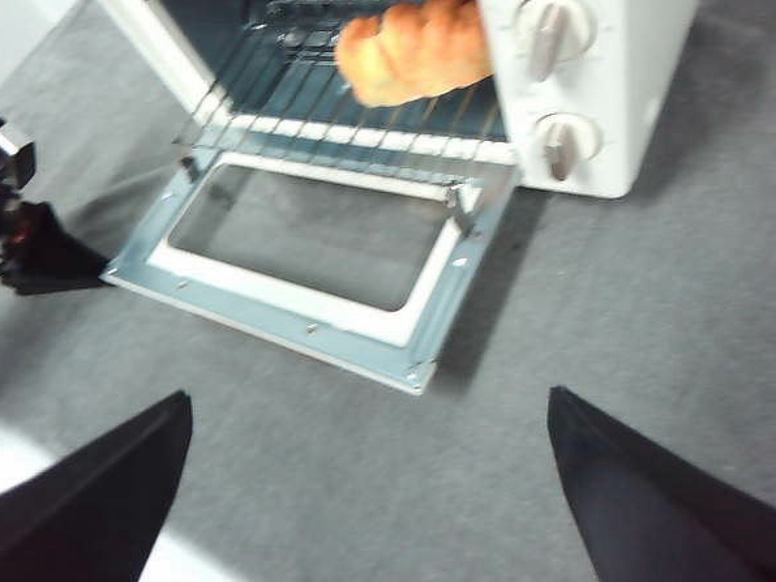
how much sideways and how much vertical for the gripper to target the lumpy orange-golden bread Right: 3.3 cm / up: 6.5 cm.
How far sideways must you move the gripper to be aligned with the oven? Left: 3.5 cm.
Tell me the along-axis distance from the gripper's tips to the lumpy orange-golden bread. 27.4 cm.
